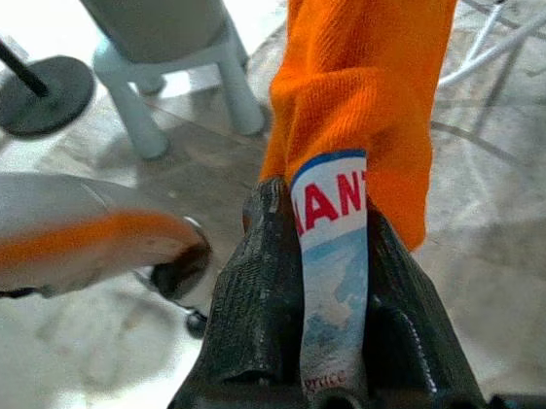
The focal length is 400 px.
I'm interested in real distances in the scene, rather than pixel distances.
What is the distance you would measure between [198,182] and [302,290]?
0.919 meters

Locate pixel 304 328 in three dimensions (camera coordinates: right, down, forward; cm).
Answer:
(0.5, 2.0, 6.3)

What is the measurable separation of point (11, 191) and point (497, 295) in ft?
2.736

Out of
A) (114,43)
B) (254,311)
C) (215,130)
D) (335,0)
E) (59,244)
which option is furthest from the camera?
(215,130)

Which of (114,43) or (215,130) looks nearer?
(114,43)

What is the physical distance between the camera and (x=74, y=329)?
2.795ft

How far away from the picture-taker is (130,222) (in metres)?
0.356

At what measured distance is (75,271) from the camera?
1.037 feet

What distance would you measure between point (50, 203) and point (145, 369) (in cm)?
60.0

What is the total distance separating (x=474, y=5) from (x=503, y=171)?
0.560 m

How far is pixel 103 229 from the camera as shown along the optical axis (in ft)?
1.077

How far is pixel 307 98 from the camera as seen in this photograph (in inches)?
3.13

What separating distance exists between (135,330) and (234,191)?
0.368 m

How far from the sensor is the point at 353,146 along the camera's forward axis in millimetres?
73

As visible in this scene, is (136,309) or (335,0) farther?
(136,309)

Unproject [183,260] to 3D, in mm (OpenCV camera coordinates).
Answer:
(-102, 64, 454)

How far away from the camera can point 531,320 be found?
75.7 centimetres

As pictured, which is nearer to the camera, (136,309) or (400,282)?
(400,282)

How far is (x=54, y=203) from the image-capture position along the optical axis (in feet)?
0.984

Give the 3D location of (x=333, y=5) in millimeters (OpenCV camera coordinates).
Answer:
(14, -46, 88)

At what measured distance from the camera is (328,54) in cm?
8.8

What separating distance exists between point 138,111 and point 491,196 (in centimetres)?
82.4

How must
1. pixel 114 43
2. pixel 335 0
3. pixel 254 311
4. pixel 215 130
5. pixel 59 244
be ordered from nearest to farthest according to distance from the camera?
pixel 254 311 → pixel 335 0 → pixel 59 244 → pixel 114 43 → pixel 215 130
